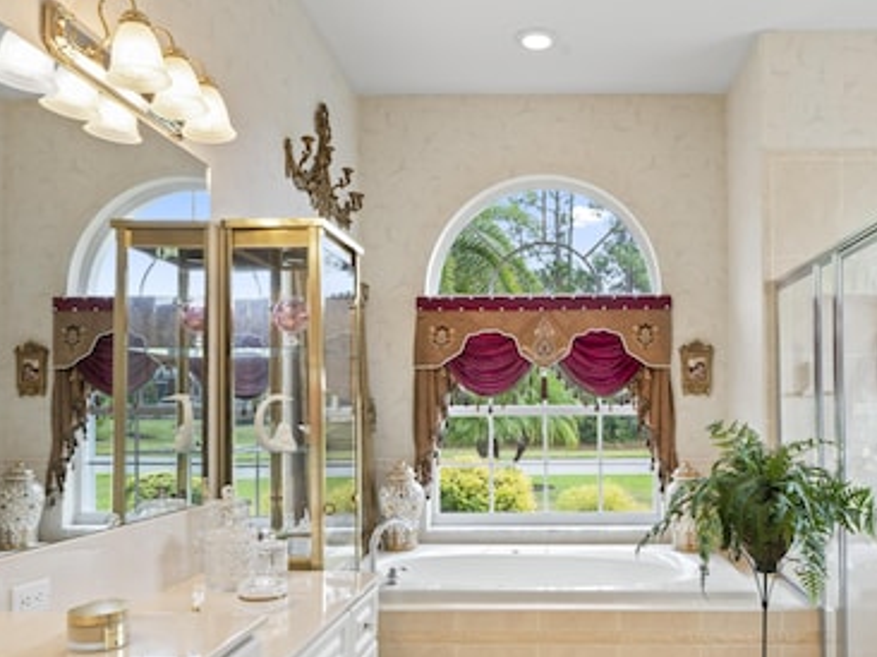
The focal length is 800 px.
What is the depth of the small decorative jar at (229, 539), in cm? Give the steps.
Edges: (229, 486), (224, 592)
True span ~ 28.2 cm
Apparent span = sqrt((229 - 224)**2 + (592 - 486)**2) = 106 px
Distance = focal length * true span / apparent span = 800 * 28.2 / 106 = 212.8 cm
